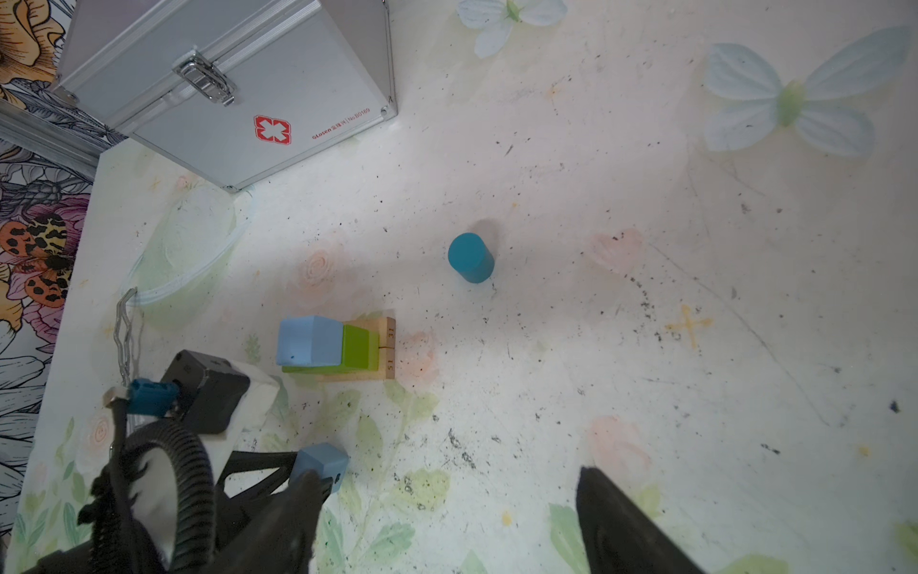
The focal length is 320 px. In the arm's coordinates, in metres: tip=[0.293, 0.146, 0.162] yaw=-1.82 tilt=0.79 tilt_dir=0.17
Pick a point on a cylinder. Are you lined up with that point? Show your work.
Cylinder: at (470, 257)
Where the gripper would land if it went straight down: (528, 427)
Offset right in the picture ≈ -0.031 m
Offset up in the picture ≈ 0.116 m
Picture right, in the arm's axes = (cos(yaw), sin(yaw)) = (cos(-1.82), sin(-1.82)) = (-0.247, -0.969)
Picture up, in the arm's axes = (-sin(yaw), cos(yaw)) = (0.969, -0.247)
Move = offset right * picture right + offset up * picture up = -0.031 * (-0.247, -0.969) + 0.116 * (0.969, -0.247) = (0.120, 0.001) m
New position = tip + move = (0.293, 0.146) + (0.120, 0.001) = (0.413, 0.147) m
Distance to move = sqrt(0.120^2 + 0.001^2) = 0.120 m
Lined up (within 0.02 m)? 0.120 >= 0.02, so no
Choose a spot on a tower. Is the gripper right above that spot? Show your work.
Tower: at (337, 348)
Where the gripper would land if it went straight down: (528, 427)
Offset right in the picture ≈ -0.119 m
Offset up in the picture ≈ 0.053 m
Picture right, in the arm's axes = (cos(yaw), sin(yaw)) = (cos(-1.82), sin(-1.82)) = (-0.247, -0.969)
Picture up, in the arm's axes = (-sin(yaw), cos(yaw)) = (0.969, -0.247)
Move = offset right * picture right + offset up * picture up = -0.119 * (-0.247, -0.969) + 0.053 * (0.969, -0.247) = (0.081, 0.102) m
New position = tip + move = (0.293, 0.146) + (0.081, 0.102) = (0.374, 0.248) m
Distance to move = sqrt(0.081^2 + 0.102^2) = 0.130 m
Lined up (within 0.02 m)? 0.130 >= 0.02, so no
